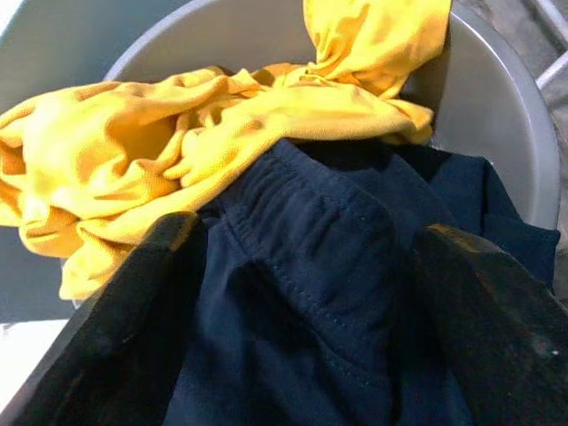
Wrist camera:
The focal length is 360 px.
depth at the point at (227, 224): 13.9 centimetres.
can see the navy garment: Yes.
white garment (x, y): No white garment in this image.
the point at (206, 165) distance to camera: 15.9 centimetres.
